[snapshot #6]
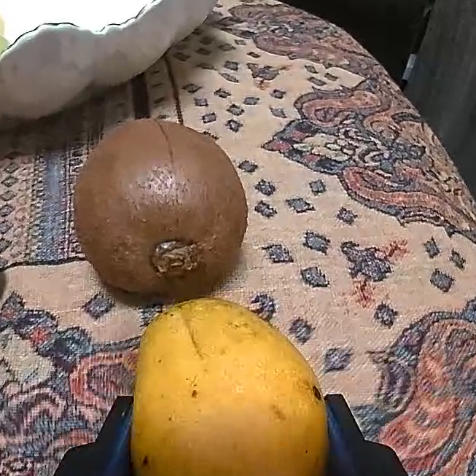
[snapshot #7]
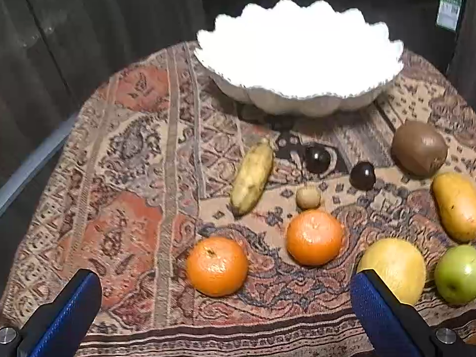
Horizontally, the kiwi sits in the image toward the right.
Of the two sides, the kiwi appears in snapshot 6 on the left.
